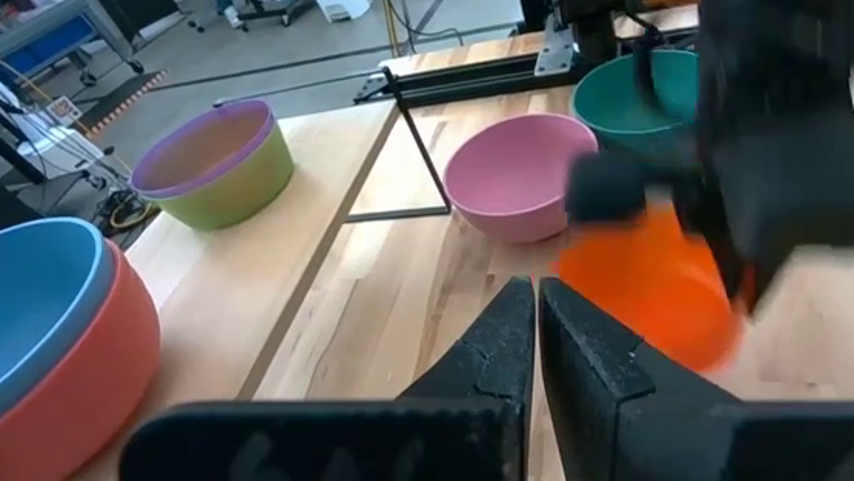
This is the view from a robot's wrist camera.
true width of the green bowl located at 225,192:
10.3cm
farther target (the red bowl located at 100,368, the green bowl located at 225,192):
the green bowl
